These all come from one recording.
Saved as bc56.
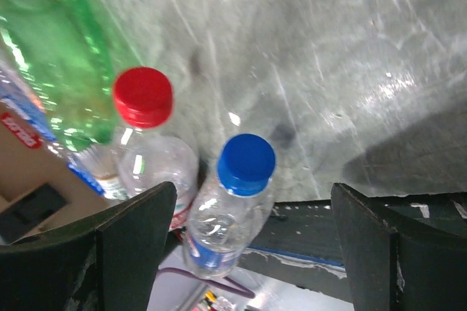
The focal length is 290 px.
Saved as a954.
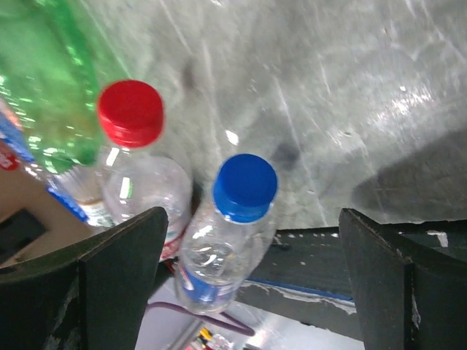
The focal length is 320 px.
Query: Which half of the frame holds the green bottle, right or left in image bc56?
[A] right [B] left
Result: [B] left
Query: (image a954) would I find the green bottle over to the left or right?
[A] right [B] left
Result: [B] left
